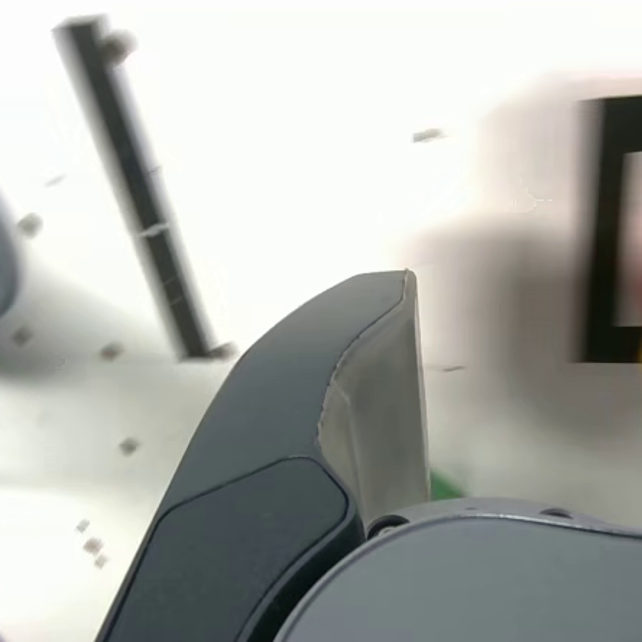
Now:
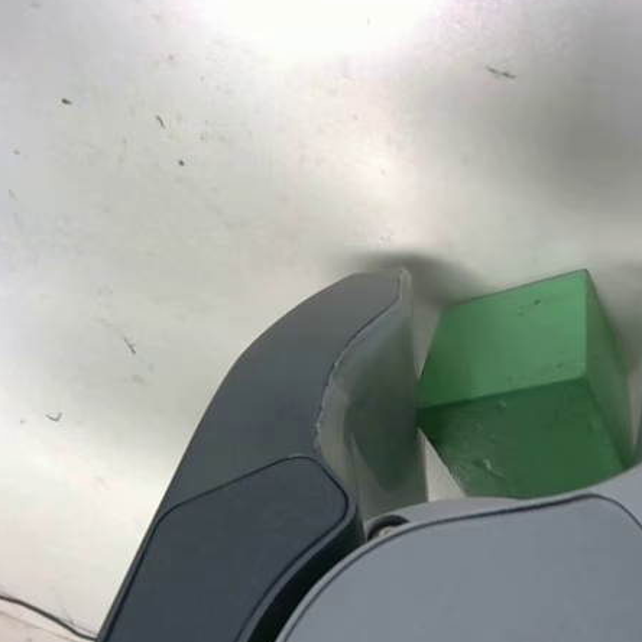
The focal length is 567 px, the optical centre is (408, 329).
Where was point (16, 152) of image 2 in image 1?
[150, 460]
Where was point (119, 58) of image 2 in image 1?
[194, 418]
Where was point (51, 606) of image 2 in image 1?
out of view
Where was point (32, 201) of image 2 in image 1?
[159, 480]
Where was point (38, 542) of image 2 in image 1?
out of view
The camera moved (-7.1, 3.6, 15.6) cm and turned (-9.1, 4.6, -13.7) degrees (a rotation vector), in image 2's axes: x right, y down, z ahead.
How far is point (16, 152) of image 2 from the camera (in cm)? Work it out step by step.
Same point in image 1: (150, 460)
Lens distortion: small
With the camera's turn undone = (150, 460) rotated by (9.1, -4.6, 13.7) degrees = (84, 301)
Shift in y = 301 - 152 = 149 px
Pixels from centre = 301 - 329 = -28 px
Depth = (focal length * move down - pixels from centre * move ahead) / shift = (567 * 3.6 - (-28) * 15.6) / 149 = (2041.2 - (-436.8)) / 149 = 2478 / 149 = 16.6 cm
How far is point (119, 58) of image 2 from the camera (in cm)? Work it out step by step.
Same point in image 1: (194, 418)
Lens distortion: small
With the camera's turn undone = (194, 418) rotated by (9.1, -4.6, 13.7) degrees = (137, 269)
Shift in y = 269 - 58 = 211 px
Pixels from centre = 269 - 329 = -60 px
Depth = (focal length * move down - pixels from centre * move ahead) / shift = (567 * 3.6 - (-60) * 15.6) / 211 = (2041.2 - (-936)) / 211 = 2977.2 / 211 = 14.1 cm
